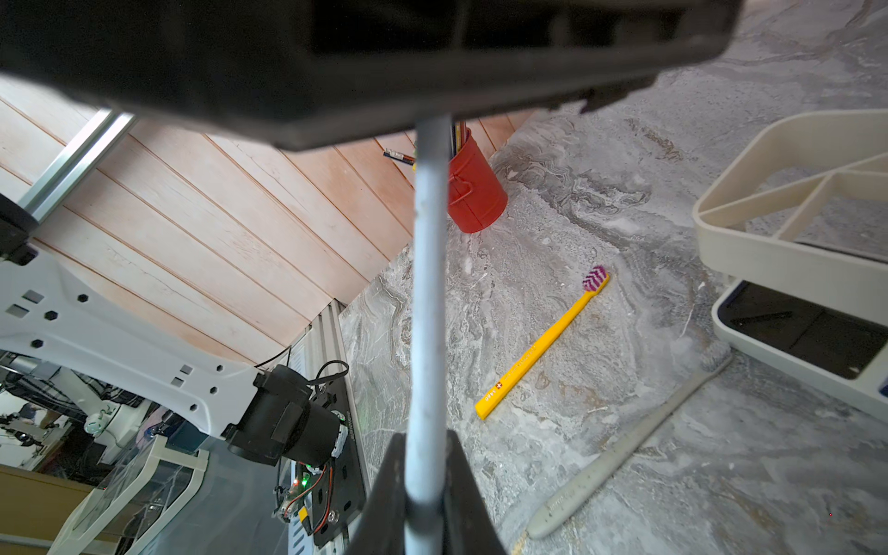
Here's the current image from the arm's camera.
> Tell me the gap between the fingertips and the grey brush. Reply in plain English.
My estimate: 7.7 in.
